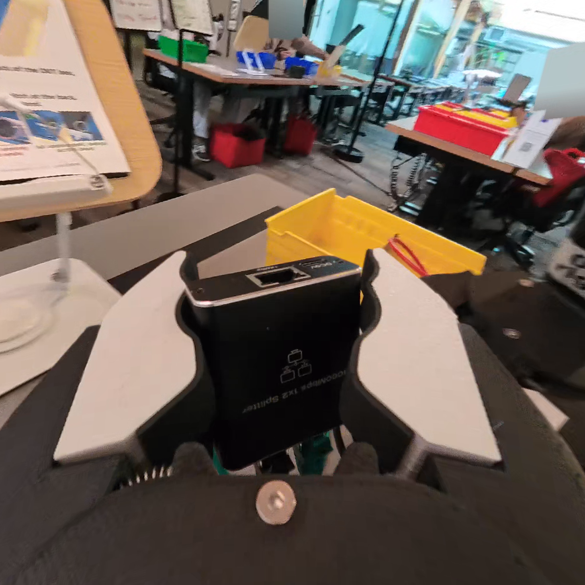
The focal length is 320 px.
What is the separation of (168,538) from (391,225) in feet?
1.867

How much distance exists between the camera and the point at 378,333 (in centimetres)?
8.6

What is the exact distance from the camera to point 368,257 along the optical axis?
0.119m

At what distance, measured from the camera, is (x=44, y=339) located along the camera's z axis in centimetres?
33.6

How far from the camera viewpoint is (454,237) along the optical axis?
267.7 cm

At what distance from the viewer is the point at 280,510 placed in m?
0.052

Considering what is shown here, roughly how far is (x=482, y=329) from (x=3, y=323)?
438 millimetres

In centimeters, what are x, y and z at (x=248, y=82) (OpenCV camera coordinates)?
(-29.8, -143.8, 210.7)

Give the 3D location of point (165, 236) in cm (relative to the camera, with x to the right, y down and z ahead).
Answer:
(-21.6, -9.8, 53.2)

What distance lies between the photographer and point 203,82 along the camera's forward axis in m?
2.164

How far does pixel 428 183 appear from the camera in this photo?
3.474 metres

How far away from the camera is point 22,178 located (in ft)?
0.786

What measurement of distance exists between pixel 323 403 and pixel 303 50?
3.965 m

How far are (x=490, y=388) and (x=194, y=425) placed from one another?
0.066 meters

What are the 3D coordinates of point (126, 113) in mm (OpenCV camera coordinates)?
(-169, -184, 312)

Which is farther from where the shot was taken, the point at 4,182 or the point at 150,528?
the point at 4,182

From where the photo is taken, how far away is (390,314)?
9.3cm

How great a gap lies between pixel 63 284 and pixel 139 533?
17.25 inches
